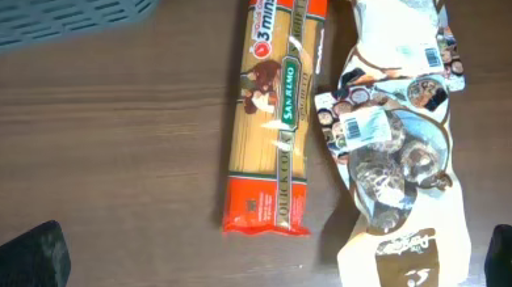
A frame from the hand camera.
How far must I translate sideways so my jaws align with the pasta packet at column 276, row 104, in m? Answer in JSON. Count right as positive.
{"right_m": -0.005}
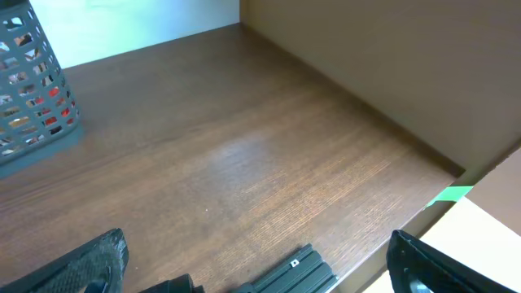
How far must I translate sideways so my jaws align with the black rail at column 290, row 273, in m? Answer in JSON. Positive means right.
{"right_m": 0.042}
